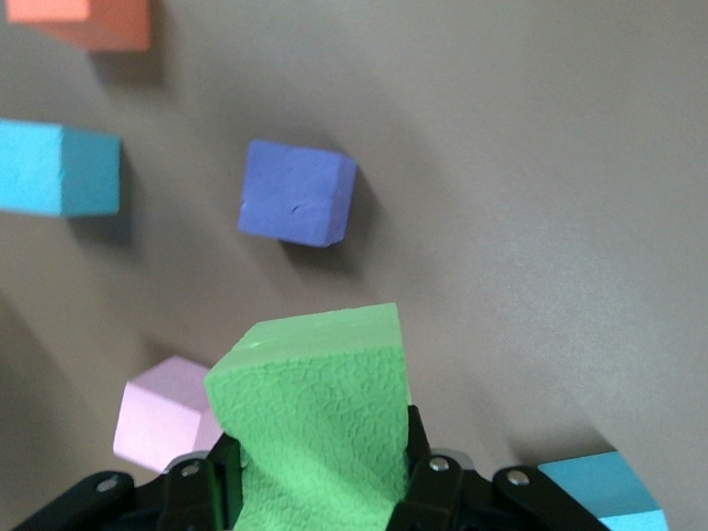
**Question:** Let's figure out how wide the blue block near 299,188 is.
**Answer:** About 7.3 centimeters

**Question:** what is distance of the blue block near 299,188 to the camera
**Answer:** About 27.0 centimeters

